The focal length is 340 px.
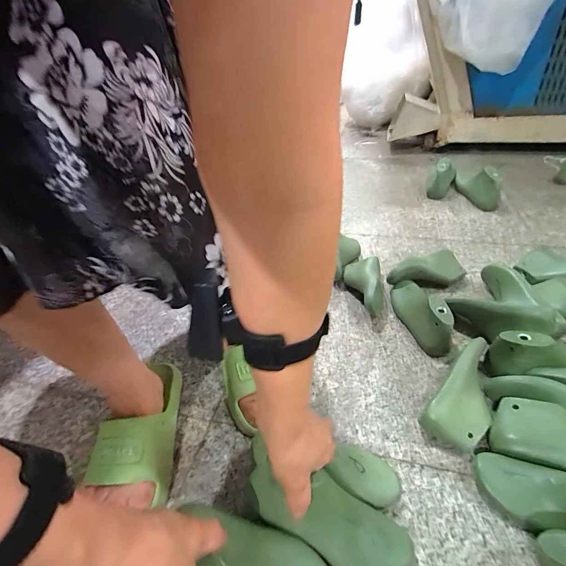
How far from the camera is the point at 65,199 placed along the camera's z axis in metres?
0.305

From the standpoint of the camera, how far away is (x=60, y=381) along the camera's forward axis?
595 millimetres

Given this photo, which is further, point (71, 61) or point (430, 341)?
point (430, 341)

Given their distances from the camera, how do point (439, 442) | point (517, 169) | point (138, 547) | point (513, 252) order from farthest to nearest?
point (517, 169) → point (513, 252) → point (439, 442) → point (138, 547)

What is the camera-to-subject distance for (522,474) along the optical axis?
1.336 feet

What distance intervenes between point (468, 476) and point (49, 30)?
61.8 cm

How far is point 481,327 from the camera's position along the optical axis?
0.601 m

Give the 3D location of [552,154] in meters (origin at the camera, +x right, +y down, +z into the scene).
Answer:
(0.895, -0.426, 1.139)

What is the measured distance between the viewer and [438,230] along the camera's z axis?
2.975ft

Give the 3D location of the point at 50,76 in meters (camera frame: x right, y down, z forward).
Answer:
(-0.171, -0.152, 0.252)

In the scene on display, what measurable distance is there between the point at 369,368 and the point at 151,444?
350 mm

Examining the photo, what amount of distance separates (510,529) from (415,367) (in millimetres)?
232

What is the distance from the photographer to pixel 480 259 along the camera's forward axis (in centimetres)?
78.3

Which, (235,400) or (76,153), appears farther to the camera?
(235,400)

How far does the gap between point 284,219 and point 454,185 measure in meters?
1.107

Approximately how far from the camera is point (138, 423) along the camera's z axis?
0.453 meters

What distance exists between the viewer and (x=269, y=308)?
221 millimetres

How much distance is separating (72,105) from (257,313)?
207 millimetres

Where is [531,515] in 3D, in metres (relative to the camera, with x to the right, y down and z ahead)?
(0.278, 0.260, 0.382)

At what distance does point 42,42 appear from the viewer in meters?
0.248

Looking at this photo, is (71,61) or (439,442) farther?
(439,442)

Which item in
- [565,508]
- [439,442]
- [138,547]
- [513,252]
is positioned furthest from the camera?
[513,252]

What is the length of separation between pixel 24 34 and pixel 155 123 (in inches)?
4.21
